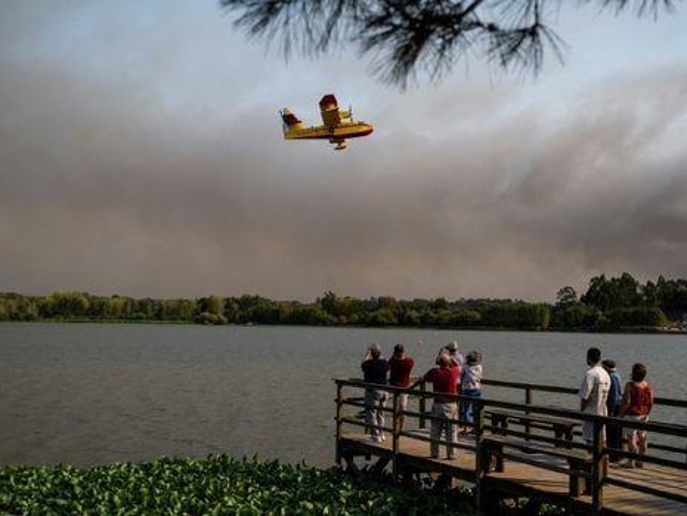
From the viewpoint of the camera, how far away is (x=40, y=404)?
34098 mm

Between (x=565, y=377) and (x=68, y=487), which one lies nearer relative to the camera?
(x=68, y=487)

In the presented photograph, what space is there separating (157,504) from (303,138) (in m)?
26.6

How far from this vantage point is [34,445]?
2418 cm

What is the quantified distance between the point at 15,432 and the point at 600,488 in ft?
69.8

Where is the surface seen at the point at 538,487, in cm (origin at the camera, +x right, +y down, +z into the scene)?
(236, 277, 1075)

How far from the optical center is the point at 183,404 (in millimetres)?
34031

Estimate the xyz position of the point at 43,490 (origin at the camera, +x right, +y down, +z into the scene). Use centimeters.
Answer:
(-427, 330, 1252)

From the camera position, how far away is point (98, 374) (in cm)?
4954

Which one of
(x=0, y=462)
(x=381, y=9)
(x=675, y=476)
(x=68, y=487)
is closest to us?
(x=381, y=9)

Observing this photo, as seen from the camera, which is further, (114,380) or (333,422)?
(114,380)

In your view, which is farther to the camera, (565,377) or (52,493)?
(565,377)

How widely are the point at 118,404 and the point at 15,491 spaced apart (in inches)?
870

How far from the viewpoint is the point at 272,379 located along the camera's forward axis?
4682 centimetres

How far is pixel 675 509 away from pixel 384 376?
5.77 metres

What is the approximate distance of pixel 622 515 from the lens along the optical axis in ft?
31.1

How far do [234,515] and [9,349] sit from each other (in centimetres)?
7327

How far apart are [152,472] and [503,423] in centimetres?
561

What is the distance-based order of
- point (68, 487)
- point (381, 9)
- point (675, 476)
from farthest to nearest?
point (68, 487)
point (675, 476)
point (381, 9)

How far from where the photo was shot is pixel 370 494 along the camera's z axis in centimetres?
1269

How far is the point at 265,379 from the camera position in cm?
4678

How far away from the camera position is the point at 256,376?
48898mm

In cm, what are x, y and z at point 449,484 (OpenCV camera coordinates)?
(162, 345, 1353)
